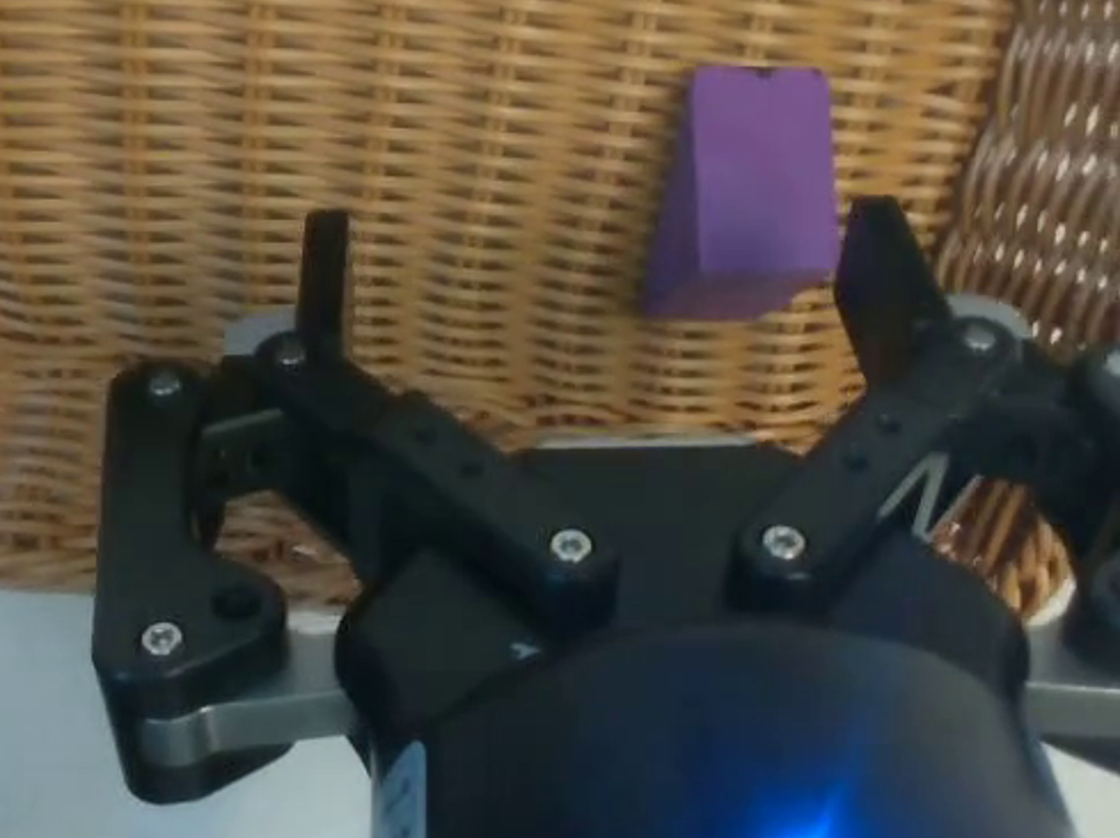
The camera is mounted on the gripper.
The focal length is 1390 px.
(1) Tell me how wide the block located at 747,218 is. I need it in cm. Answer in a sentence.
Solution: A grasp on the block located at 747,218 requires a jaw opening of about 3.4 cm.
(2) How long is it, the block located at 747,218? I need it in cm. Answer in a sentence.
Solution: Tip to tip, the block located at 747,218 measures about 5.5 cm.
